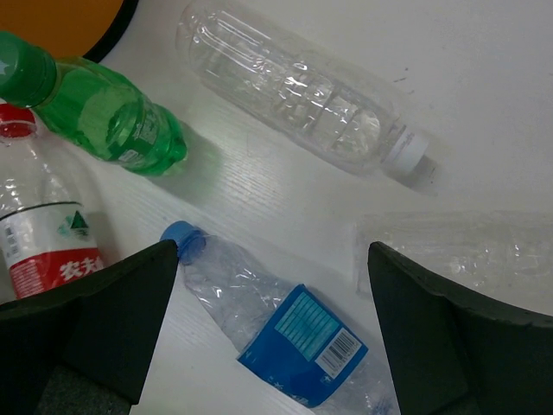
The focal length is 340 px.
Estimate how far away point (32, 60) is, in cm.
15.8
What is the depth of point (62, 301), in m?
0.080
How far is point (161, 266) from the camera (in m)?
0.131
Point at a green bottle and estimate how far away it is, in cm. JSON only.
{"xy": [85, 101], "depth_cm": 18.9}
